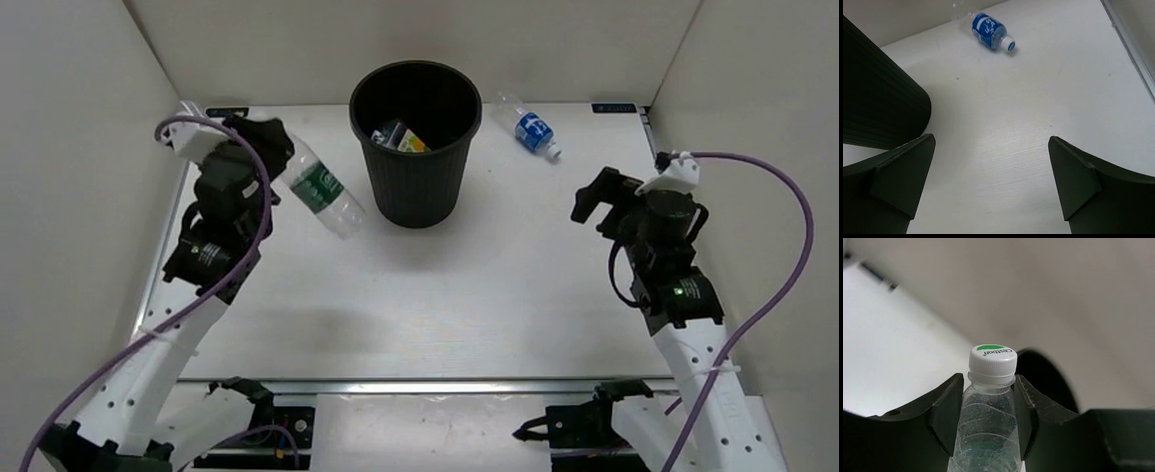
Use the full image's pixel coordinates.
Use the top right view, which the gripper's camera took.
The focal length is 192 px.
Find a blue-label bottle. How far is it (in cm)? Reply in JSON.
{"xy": [987, 31], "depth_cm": 45.2}
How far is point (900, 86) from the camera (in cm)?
37.9
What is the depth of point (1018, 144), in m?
0.393
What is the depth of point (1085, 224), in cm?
8.7
